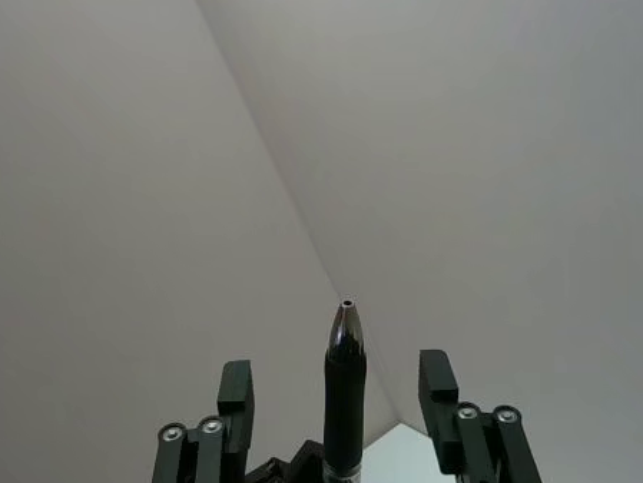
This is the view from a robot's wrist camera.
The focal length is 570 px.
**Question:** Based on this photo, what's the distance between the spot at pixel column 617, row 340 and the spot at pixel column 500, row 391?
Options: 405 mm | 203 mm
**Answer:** 203 mm

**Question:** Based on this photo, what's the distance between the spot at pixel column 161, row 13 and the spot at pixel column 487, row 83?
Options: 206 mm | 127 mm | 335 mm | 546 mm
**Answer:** 546 mm

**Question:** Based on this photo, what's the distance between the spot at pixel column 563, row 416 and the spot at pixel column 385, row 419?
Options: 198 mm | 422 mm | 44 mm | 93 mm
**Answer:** 422 mm

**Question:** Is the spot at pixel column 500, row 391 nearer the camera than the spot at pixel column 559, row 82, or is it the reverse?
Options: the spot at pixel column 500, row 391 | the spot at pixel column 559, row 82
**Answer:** the spot at pixel column 559, row 82

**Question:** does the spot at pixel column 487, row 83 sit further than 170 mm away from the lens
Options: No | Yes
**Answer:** Yes

